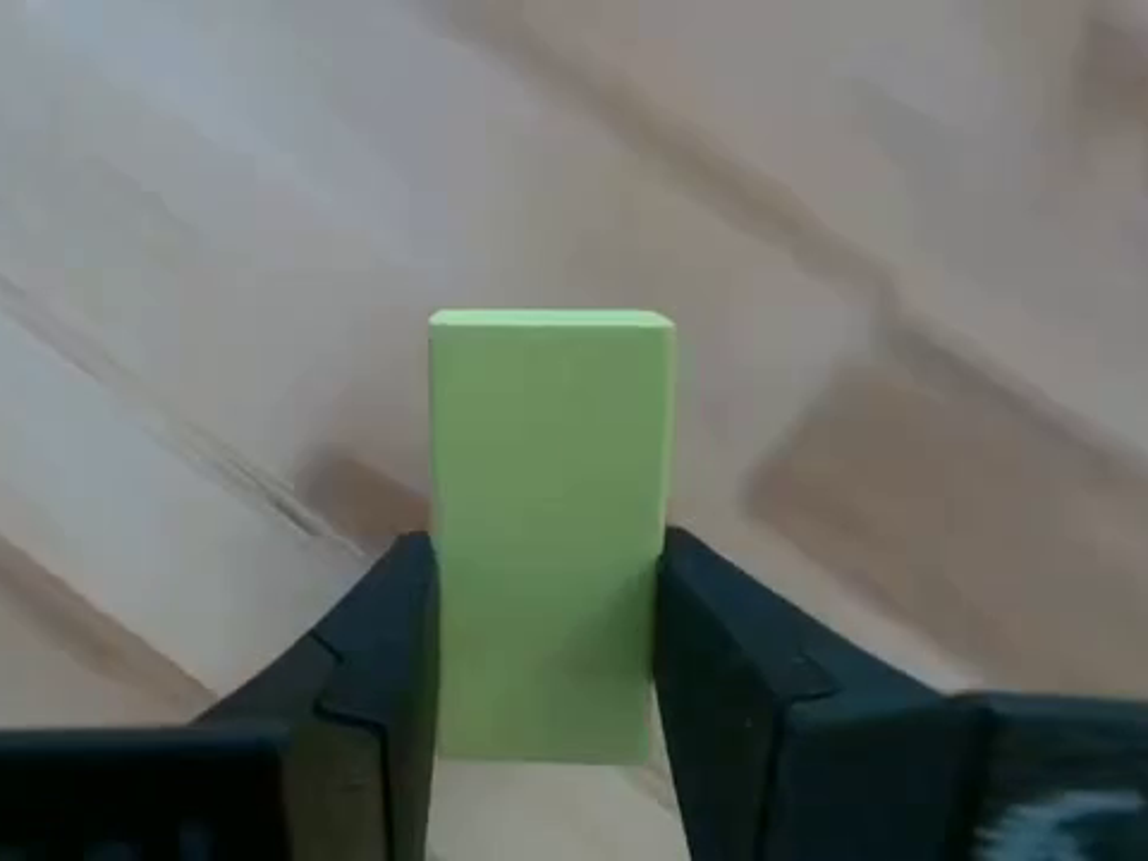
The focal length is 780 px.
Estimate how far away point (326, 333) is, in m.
0.131
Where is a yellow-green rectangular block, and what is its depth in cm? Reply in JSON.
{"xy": [551, 379], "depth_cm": 8.9}
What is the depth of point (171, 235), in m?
0.132
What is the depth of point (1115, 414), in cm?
11.6
